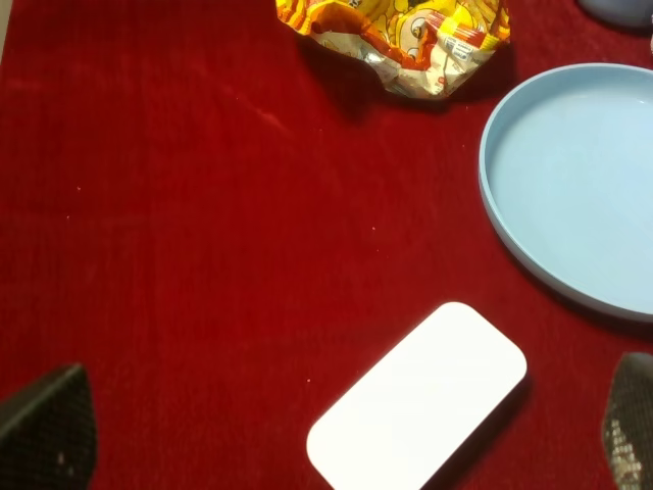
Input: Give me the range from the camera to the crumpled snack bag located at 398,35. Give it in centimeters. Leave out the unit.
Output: 47.5
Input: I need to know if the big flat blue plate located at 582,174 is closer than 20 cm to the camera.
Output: no
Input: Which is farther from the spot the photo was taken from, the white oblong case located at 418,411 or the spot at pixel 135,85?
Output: spot at pixel 135,85
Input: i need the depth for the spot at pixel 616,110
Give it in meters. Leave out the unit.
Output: 0.485
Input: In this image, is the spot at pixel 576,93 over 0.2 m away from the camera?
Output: yes
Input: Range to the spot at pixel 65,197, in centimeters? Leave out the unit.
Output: 43.3
